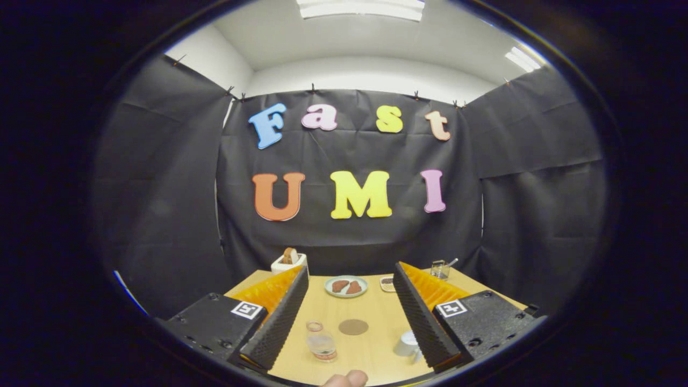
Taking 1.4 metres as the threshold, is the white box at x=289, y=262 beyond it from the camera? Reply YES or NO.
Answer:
NO
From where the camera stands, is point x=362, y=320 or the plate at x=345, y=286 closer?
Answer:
point x=362, y=320
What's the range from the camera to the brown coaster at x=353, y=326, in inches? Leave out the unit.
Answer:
16.8
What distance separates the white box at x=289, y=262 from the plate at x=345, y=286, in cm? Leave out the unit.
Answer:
27.6
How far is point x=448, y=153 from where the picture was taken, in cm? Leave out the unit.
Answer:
101.4
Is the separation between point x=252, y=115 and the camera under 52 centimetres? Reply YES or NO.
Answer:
NO
